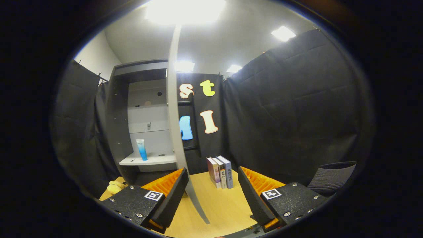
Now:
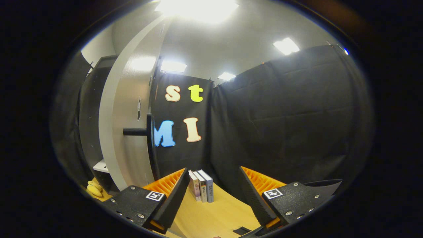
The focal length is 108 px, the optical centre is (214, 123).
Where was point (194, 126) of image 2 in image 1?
[211, 118]
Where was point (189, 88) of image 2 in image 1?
[200, 84]
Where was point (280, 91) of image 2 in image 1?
[284, 76]
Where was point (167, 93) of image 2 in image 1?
[181, 91]
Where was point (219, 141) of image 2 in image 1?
[236, 131]
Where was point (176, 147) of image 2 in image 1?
[196, 139]
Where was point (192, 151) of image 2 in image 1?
[211, 142]
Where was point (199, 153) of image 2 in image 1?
[217, 143]
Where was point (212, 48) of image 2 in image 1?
[215, 44]
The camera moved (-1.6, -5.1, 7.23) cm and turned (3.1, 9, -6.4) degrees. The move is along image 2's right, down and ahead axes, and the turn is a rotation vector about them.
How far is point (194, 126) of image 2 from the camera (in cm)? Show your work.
Match in image 1: (211, 118)
Lens distortion: small
With the camera's turn undone = (211, 118) rotated by (-3.1, -9, 6.4) degrees = (194, 123)
Parallax in y = 123 - 126 = -3 px, too small to triangulate
Estimated depth: about 131.8 cm
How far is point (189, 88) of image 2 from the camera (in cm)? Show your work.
Match in image 1: (200, 84)
Lens distortion: too large to triangulate
Estimated depth: about 144.6 cm
